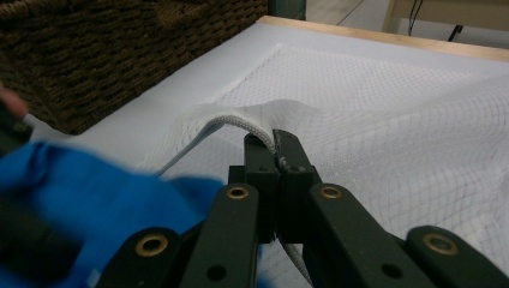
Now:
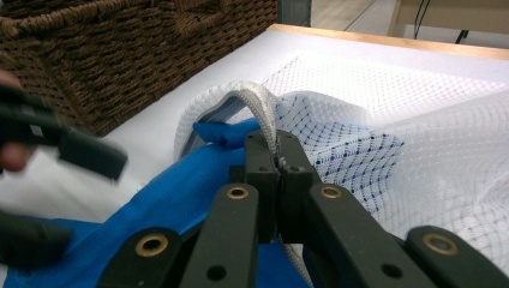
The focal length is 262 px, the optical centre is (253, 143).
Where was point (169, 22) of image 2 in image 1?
[150, 13]
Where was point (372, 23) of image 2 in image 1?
[368, 15]
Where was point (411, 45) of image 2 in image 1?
[403, 41]
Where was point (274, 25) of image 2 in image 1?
[264, 17]
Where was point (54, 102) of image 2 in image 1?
[26, 97]
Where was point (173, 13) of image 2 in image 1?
[154, 4]
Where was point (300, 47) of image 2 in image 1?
[290, 41]
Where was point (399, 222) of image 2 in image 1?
hidden
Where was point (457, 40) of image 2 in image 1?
[451, 36]
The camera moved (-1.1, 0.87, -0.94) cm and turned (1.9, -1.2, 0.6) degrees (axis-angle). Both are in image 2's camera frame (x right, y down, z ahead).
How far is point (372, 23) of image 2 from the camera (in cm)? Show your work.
Same point in image 1: (368, 15)
Lens distortion: small
Corrected for the turn = (368, 15) rotated by (-1.9, 1.2, -0.6) degrees = (371, 23)
Disparity in x = 371 - 372 = -1 px, too small to triangulate
Estimated depth ≈ 207.1 cm
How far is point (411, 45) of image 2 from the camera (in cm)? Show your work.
Same point in image 1: (403, 41)
Lens distortion: small
Corrected for the turn = (403, 41) rotated by (-1.9, 1.2, -0.6) degrees = (407, 48)
Disparity in x = 407 - 411 = -4 px, too small to triangulate
Estimated depth ≈ 37.4 cm
